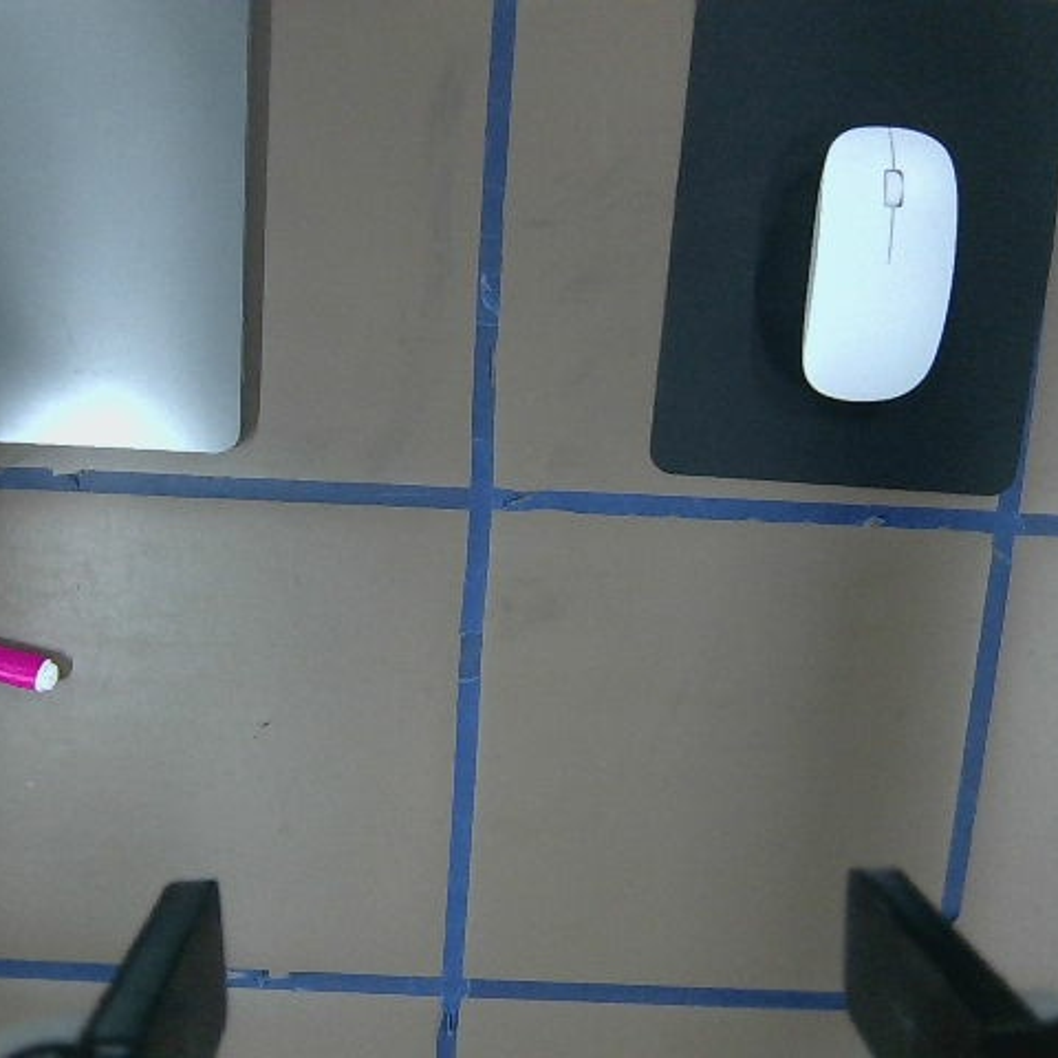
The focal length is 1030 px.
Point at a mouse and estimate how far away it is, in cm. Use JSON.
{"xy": [884, 210], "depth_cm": 41.8}
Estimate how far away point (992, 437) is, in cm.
45.6
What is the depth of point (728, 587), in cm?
46.7
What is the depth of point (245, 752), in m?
0.478
